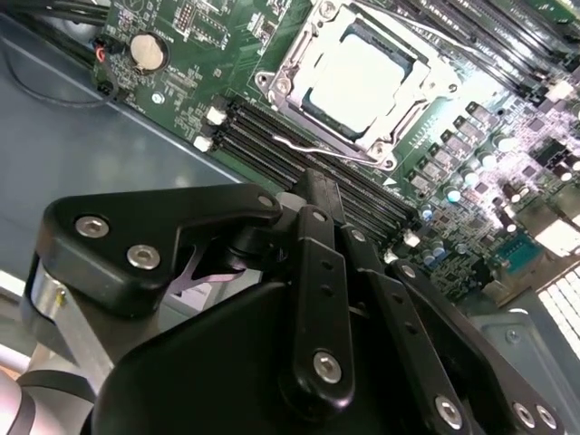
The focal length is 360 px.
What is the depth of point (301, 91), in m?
0.209
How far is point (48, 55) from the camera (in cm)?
23.0
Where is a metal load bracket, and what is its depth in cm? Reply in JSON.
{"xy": [276, 86], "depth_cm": 21.1}
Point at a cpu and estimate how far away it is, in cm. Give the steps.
Location: (362, 78)
Edges: (330, 127), (383, 45)
Apparent size = √((383 - 330)² + (127 - 45)²) = 98 px
Actual size ≈ 5.3 cm
Depth = focal length · actual size / apparent size = 360 · 5.3 / 98 = 19.5 cm
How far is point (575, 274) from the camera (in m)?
0.207
